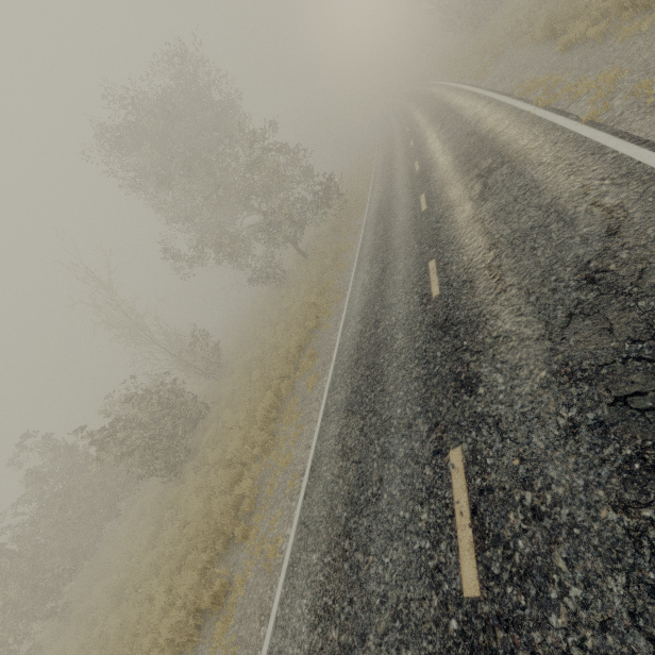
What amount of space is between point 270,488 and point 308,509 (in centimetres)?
222

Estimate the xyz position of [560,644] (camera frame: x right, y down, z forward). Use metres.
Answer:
(1.70, 2.31, 2.48)

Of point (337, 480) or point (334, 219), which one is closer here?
point (337, 480)

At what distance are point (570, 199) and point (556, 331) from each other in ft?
9.12

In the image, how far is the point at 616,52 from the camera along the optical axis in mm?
7647

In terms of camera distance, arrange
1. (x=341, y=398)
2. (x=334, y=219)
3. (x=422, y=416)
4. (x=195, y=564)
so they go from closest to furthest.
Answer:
1. (x=422, y=416)
2. (x=341, y=398)
3. (x=195, y=564)
4. (x=334, y=219)

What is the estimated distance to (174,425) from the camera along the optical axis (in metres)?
16.2

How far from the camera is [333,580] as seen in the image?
4629 millimetres

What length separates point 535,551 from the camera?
2944 mm

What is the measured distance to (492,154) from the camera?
9.15 m

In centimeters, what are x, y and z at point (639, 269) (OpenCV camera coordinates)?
(353, -65, 379)

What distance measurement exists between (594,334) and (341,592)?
4367 mm

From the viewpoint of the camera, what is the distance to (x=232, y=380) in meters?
19.8

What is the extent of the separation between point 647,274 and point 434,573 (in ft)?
13.0

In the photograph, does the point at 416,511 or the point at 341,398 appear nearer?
the point at 416,511

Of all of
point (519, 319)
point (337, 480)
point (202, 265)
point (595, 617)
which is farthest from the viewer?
point (202, 265)

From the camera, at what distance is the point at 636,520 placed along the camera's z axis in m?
2.56

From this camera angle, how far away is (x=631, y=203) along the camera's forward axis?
4.48 metres

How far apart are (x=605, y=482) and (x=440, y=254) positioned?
5861mm

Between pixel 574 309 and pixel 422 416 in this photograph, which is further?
pixel 422 416

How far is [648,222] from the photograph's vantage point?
13.4 feet

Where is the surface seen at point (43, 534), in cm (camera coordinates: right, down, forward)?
(-1468, 1068, 1788)
